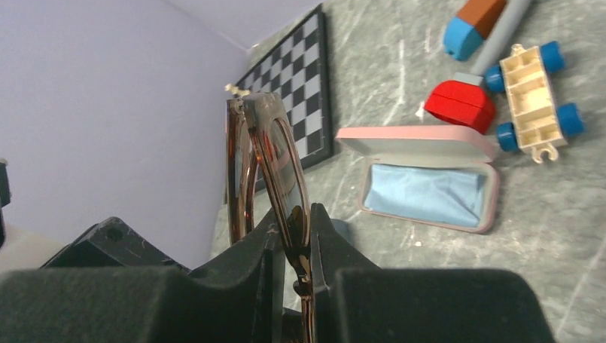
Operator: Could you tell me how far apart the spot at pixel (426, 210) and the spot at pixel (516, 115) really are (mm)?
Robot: 130 millimetres
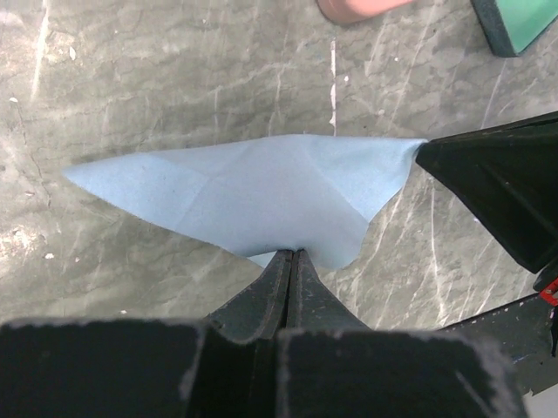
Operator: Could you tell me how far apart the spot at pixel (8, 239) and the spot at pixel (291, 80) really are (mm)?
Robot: 151 millimetres
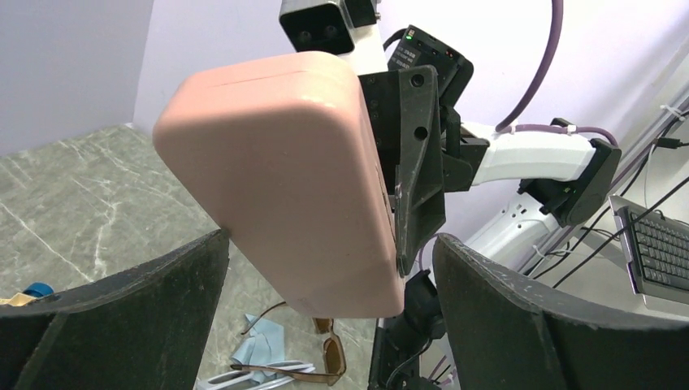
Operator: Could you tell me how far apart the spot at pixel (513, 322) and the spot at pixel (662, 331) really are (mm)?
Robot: 37 millimetres
